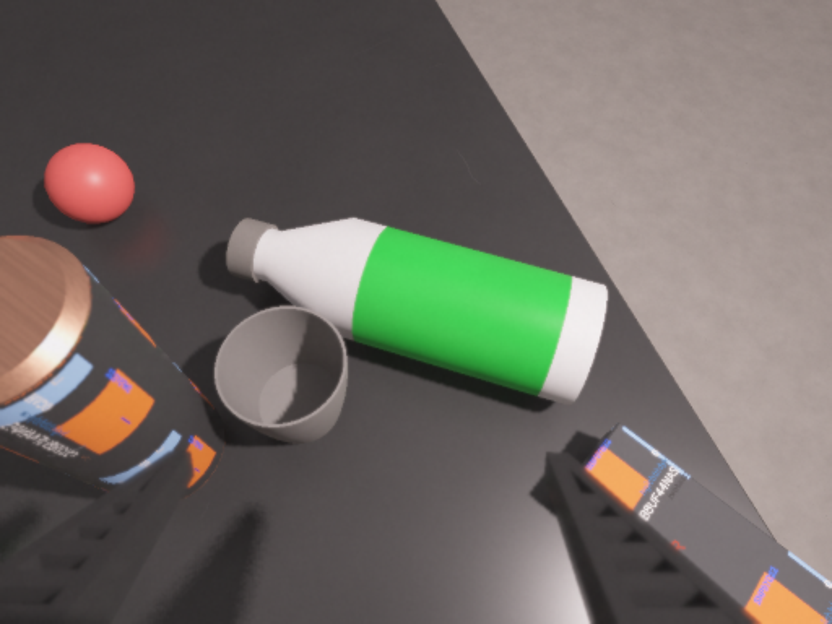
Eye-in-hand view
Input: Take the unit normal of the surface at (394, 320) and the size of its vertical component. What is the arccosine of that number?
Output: About 56 degrees
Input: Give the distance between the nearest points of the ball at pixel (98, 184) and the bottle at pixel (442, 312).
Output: About 81 mm
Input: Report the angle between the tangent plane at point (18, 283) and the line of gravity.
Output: About 90 degrees
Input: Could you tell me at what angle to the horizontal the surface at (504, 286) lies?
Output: About 2 degrees
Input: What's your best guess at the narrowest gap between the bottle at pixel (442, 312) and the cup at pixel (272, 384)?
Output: About 6 mm
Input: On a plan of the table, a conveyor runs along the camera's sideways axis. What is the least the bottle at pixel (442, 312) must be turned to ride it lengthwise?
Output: About 18 degrees
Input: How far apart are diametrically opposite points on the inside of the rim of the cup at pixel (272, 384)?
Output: About 51 mm
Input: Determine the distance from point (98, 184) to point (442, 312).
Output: About 197 mm
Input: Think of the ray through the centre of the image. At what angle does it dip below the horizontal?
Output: About 61 degrees
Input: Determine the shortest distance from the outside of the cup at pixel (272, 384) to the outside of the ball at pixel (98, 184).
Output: About 126 mm
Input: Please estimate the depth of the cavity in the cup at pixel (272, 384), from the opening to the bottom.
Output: About 44 mm
